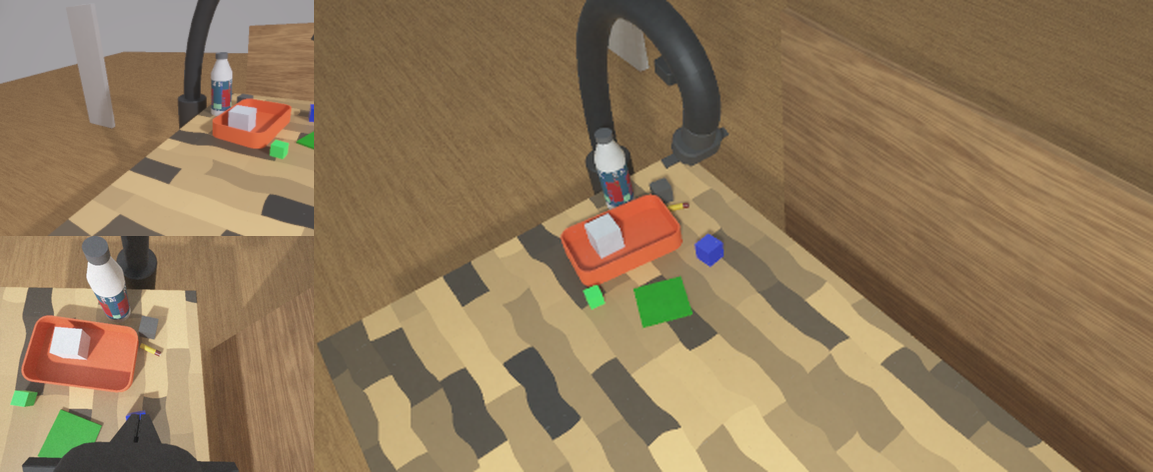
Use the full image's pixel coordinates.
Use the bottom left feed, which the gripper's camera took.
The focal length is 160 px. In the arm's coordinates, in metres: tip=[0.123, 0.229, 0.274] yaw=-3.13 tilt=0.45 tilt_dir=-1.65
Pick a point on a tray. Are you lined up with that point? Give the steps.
Tray: at (91, 371)
Where the gripper would land: (143, 402)
Error right in the picture: about -0.104 m
Error up in the picture: about 0.055 m
Picture right, in the arm's axes = (cos(yaw), sin(yaw)) = (cos(-3.13), sin(-3.13)) = (-1.000, -0.012)
Picture up, in the arm's axes = (-sin(yaw), cos(yaw)) = (0.012, -1.000)
Move = error right * picture right + error up * picture up = -0.104 * (-1.000, -0.012) + 0.055 * (0.012, -1.000) = (0.105, -0.054) m
Target = tip + move = (0.123, 0.229) + (0.105, -0.054) = (0.228, 0.175) m
Distance to move = sqrt(0.105^2 + (-0.054)^2) = 0.118 m
Lined up (within 0.02 m)? 0.118 >= 0.02, so no
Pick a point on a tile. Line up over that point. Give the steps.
Tile: at (68, 434)
Where the gripper would land: (143, 402)
Error right in the picture: about -0.130 m
Error up in the picture: about -0.058 m
Picture right, in the arm's axes = (cos(yaw), sin(yaw)) = (cos(-3.13), sin(-3.13)) = (-1.000, -0.012)
Picture up, in the arm's axes = (-sin(yaw), cos(yaw)) = (0.012, -1.000)
Move = error right * picture right + error up * picture up = -0.130 * (-1.000, -0.012) + (-0.058) * (0.012, -1.000) = (0.129, 0.060) m
Target = tip + move = (0.123, 0.229) + (0.129, 0.060) = (0.252, 0.289) m
Distance to move = sqrt(0.129^2 + 0.060^2) = 0.142 m
Lined up before moving (within 0.02 m)? 0.142 >= 0.02, so no
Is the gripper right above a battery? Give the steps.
Battery: at (150, 349)
Where the gripper would land: (143, 402)
Error right in the picture: about 0.009 m
Error up in the picture: about 0.102 m
Picture right, in the arm's axes = (cos(yaw), sin(yaw)) = (cos(-3.13), sin(-3.13)) = (-1.000, -0.012)
Picture up, in the arm's axes = (-sin(yaw), cos(yaw)) = (0.012, -1.000)
Move = error right * picture right + error up * picture up = 0.009 * (-1.000, -0.012) + 0.102 * (0.012, -1.000) = (-0.008, -0.102) m
Target = tip + move = (0.123, 0.229) + (-0.008, -0.102) = (0.115, 0.127) m
Distance to move = sqrt((-0.008)^2 + (-0.102)^2) = 0.102 m
Lined up (within 0.02 m)? 0.102 >= 0.02, so no
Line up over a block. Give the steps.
Block: at (147, 327)
Where the gripper would land: (143, 402)
Error right in the picture: about 0.003 m
Error up in the picture: about 0.141 m
Picture right, in the arm's axes = (cos(yaw), sin(yaw)) = (cos(-3.13), sin(-3.13)) = (-1.000, -0.012)
Picture up, in the arm's axes = (-sin(yaw), cos(yaw)) = (0.012, -1.000)
Move = error right * picture right + error up * picture up = 0.003 * (-1.000, -0.012) + 0.141 * (0.012, -1.000) = (-0.001, -0.141) m
Target = tip + move = (0.123, 0.229) + (-0.001, -0.141) = (0.122, 0.088) m
Distance to move = sqrt((-0.001)^2 + (-0.141)^2) = 0.141 m
Lined up before moving (within 0.02 m)? 0.141 >= 0.02, so no
